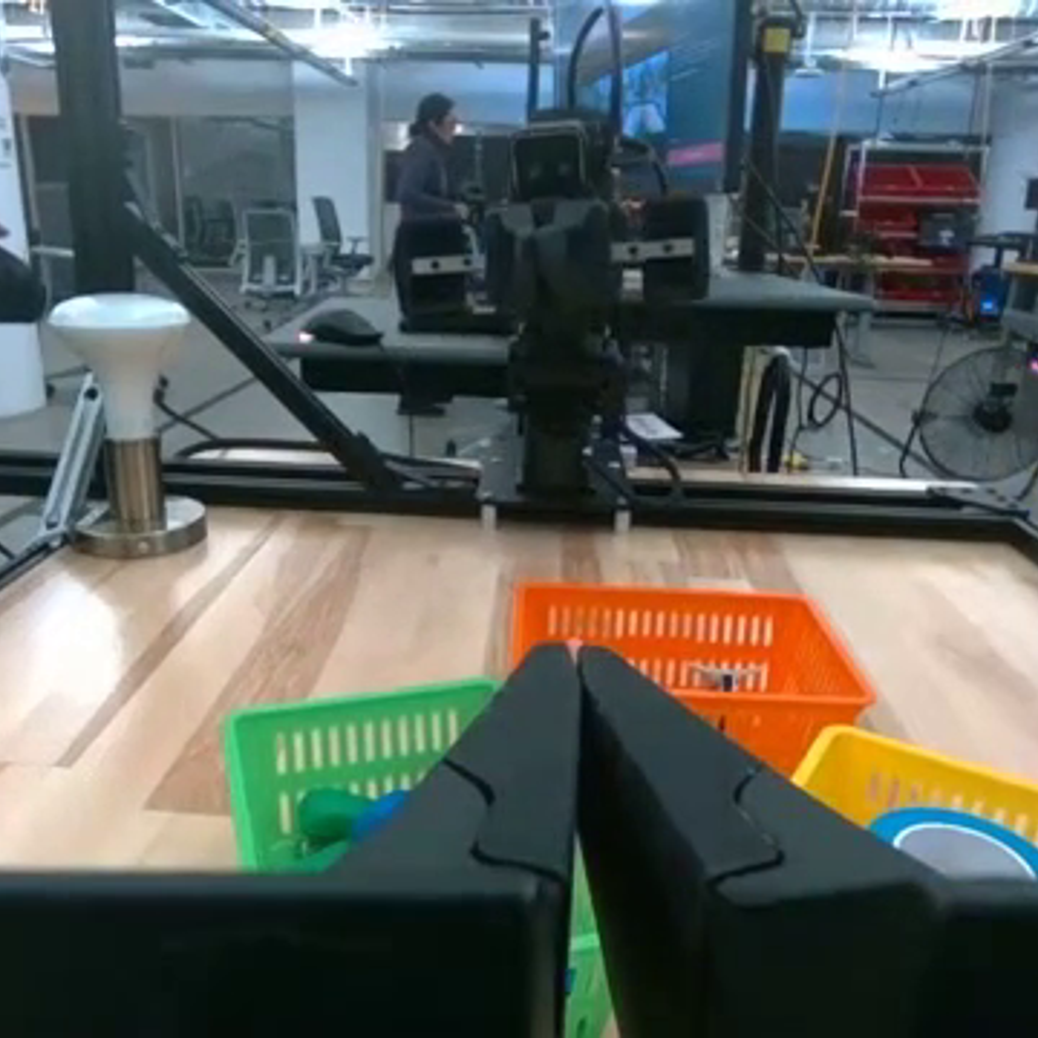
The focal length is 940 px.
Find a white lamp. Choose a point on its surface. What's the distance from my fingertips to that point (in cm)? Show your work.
Where the fingertips would meet: pixel (577, 683), depth: about 10.9 cm
White lamp: pixel (122, 330), depth: about 61.8 cm
Ahead = object depth - fingertip depth = 61.8 - 10.9 = 50.9 cm
Right of the fingertips: about -25.2 cm
Down from the fingertips: about -14.7 cm
Total distance = sqrt(ahead^2 + right^2 + down^2) = sqrt(50.9^2 + (-25.2)^2 + (-14.7)^2) = 58.7 cm
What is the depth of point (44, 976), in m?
0.035
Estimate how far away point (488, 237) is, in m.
0.565
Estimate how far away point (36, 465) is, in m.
0.793
